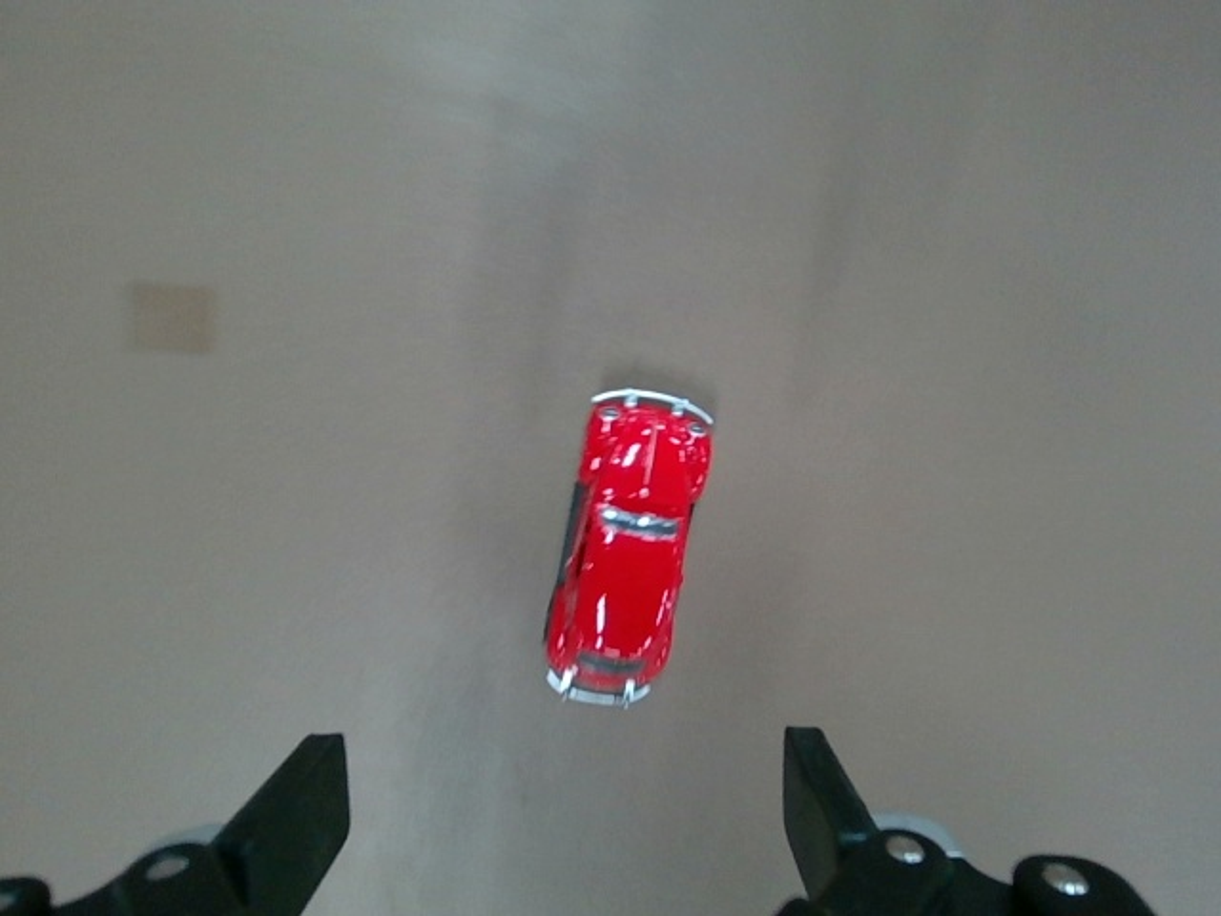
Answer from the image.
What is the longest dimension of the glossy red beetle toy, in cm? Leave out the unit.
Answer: 11.8
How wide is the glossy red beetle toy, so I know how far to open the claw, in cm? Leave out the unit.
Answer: 4.2
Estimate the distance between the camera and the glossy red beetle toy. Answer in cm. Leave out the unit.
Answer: 24.7
